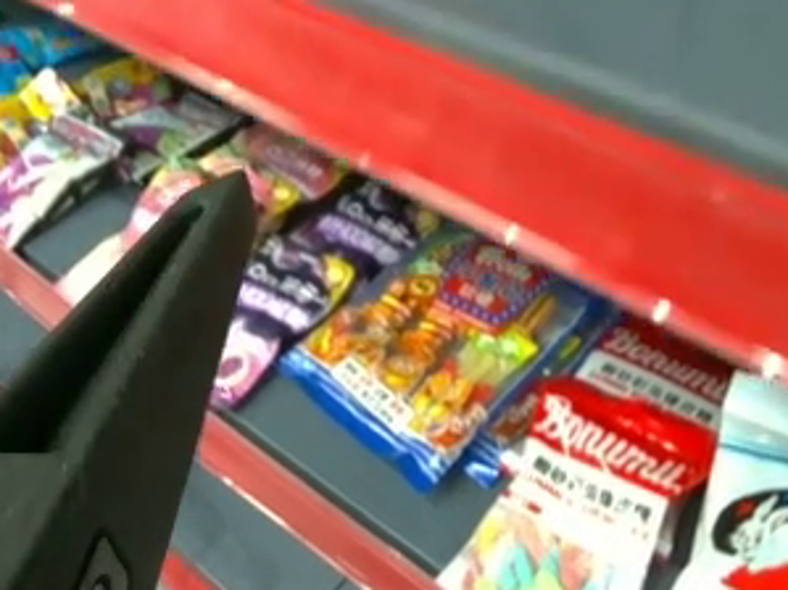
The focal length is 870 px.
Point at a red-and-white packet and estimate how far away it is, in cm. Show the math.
Pixel: (549, 570)
Edges: (502, 494), (649, 557)
Size in pixels = sqrt((649 - 502)^2 + (557 - 494)^2) = 160 px
True size ≈ 10.2 cm
Distance from the camera = focal length * true size / size in pixels = 870 * 10.2 / 160 = 55.5 cm
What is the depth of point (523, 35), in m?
0.23
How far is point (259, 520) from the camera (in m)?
1.01
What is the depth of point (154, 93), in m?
0.94
